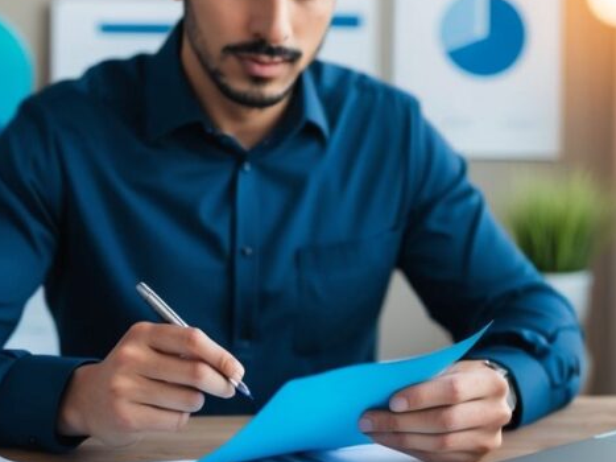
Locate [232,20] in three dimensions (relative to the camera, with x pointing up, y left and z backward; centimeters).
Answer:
(28, 10, -168)

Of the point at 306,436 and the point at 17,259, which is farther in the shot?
the point at 17,259

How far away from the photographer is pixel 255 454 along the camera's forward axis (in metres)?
1.08

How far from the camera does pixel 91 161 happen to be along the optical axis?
5.77 ft

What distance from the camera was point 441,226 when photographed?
6.07 feet

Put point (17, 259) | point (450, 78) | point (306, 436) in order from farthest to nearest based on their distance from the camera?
point (450, 78) → point (17, 259) → point (306, 436)

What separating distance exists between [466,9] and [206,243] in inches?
70.4

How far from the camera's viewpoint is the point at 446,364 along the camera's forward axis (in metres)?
1.14

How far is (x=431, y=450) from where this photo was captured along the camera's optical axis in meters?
1.11

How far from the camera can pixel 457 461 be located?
1.12 meters

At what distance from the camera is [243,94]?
171cm

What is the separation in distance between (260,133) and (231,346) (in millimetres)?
308

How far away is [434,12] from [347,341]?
1698mm

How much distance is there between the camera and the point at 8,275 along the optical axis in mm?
1598

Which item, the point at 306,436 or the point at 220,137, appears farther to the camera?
the point at 220,137

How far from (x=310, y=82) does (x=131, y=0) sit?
1481mm

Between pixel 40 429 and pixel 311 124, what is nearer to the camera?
pixel 40 429

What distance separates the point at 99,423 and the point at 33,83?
226 centimetres

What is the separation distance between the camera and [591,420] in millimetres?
1353

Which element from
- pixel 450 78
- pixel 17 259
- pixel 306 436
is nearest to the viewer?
pixel 306 436

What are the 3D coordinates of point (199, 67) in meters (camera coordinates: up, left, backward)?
(0.23, 0.15, -1.82)

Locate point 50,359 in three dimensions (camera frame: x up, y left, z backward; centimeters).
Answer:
(-12, 24, -120)

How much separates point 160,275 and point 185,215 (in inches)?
3.6
